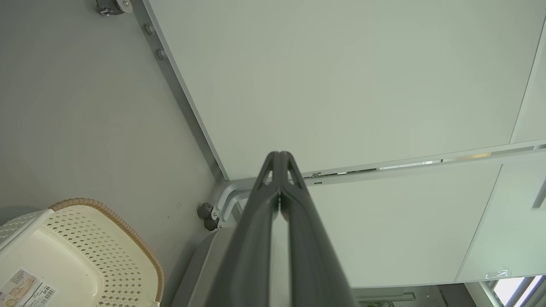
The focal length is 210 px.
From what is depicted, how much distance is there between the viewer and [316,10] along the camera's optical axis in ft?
1.937

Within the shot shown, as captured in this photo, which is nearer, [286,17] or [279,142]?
[286,17]

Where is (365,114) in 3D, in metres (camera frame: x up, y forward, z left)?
(0.115, 0.743, -0.325)

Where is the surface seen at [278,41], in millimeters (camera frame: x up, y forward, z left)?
(327, 643, -15)

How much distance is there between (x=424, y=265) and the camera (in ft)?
3.912

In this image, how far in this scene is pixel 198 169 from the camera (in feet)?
2.889

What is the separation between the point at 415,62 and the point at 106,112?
2.935 feet

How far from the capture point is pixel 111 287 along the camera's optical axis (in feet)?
1.410

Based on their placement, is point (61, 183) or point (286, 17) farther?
point (286, 17)

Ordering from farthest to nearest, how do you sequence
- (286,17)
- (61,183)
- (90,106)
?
(286,17)
(90,106)
(61,183)

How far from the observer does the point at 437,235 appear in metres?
1.043

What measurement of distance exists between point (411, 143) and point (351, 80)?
1.151 ft

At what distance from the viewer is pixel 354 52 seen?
0.639 m

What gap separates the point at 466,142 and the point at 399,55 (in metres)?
0.445

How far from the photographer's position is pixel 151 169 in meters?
0.645

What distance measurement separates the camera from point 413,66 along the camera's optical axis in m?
0.641

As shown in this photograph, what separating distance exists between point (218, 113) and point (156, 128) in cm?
22.0

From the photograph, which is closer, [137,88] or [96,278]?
[96,278]

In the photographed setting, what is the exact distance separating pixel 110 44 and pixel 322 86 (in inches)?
25.27

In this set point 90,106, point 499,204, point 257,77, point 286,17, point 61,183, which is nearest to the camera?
point 61,183

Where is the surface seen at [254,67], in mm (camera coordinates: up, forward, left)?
(263, 692, 64)

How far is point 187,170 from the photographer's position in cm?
81.3

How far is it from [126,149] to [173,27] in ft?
1.325
